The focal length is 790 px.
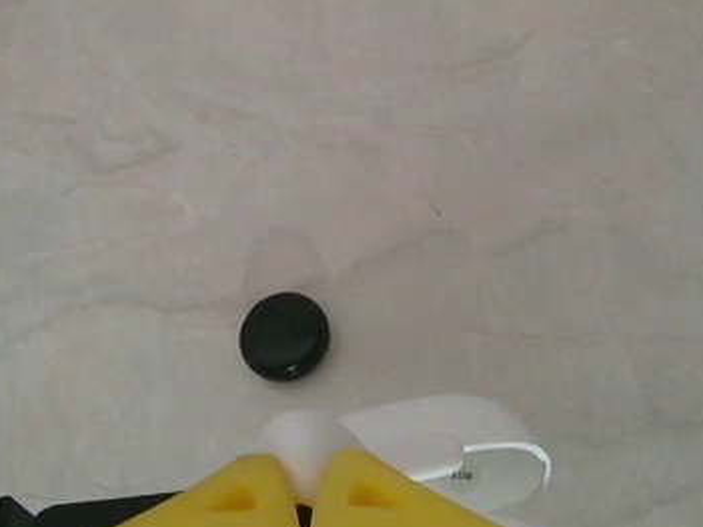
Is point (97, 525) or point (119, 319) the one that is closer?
point (97, 525)

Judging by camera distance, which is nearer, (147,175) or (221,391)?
(221,391)

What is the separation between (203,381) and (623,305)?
0.223 meters

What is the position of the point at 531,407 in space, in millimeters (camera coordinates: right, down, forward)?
(85, 68, 385)

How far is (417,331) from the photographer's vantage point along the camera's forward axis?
41.8 centimetres

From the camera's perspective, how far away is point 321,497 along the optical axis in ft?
0.267

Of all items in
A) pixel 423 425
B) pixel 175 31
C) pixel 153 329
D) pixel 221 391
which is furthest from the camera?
pixel 175 31

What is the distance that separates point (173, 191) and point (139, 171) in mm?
36

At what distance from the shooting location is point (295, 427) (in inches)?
3.75

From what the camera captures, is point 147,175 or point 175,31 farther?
point 175,31

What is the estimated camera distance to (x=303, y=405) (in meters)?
0.415

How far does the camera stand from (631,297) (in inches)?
15.70

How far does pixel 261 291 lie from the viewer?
0.455 meters

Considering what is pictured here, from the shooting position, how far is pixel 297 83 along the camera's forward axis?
20.71 inches

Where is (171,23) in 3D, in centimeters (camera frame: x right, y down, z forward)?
(-14.0, -18.7, 59.2)

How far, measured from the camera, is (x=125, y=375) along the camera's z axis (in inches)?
17.75

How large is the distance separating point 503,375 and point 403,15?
265 millimetres

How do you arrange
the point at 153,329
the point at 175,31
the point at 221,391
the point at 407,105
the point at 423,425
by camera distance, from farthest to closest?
the point at 175,31 → the point at 407,105 → the point at 153,329 → the point at 221,391 → the point at 423,425

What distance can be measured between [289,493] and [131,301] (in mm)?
412

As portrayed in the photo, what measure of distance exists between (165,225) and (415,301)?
0.174m

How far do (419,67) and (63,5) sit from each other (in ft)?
1.098

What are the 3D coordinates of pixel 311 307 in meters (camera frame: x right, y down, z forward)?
(-0.022, 0.023, 0.421)

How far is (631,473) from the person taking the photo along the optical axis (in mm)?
361
